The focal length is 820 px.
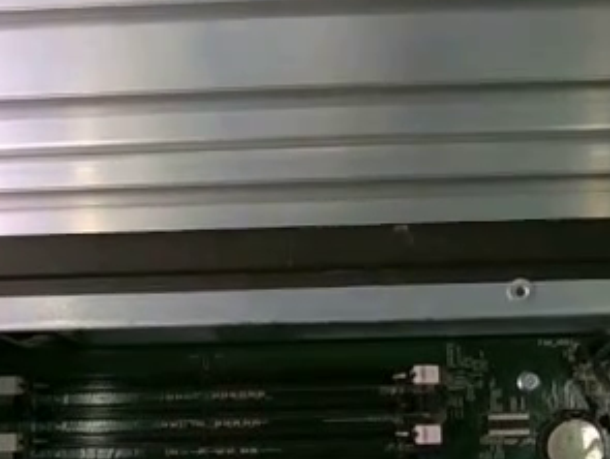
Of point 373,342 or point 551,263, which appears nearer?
point 551,263

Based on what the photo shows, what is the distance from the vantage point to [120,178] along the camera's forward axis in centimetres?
33.7

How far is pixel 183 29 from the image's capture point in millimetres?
349

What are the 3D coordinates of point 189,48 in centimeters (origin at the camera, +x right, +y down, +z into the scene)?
(-4.8, -7.4, 34.7)

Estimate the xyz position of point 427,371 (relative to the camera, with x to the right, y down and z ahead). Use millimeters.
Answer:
(42, 49, 283)

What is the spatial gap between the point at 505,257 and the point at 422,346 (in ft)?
0.49

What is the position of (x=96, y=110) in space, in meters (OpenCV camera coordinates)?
(-0.086, -0.049, 0.342)

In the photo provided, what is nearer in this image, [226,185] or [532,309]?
[532,309]

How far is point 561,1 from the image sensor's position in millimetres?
350

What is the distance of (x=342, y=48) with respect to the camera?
0.35m

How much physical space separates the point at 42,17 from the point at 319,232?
0.24 meters

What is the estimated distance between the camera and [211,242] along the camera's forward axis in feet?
0.52

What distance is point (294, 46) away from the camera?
0.35 metres

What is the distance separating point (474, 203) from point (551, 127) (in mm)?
44

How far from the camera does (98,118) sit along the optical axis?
342 millimetres

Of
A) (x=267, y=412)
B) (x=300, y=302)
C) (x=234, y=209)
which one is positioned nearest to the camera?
(x=300, y=302)

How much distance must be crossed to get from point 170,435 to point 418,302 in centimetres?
16.7

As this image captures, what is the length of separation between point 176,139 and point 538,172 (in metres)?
0.15

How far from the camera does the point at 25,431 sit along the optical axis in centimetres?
28.4

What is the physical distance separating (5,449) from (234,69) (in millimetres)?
175

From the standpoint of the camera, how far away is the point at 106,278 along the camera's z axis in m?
0.16

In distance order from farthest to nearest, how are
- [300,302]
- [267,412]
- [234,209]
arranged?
1. [234,209]
2. [267,412]
3. [300,302]
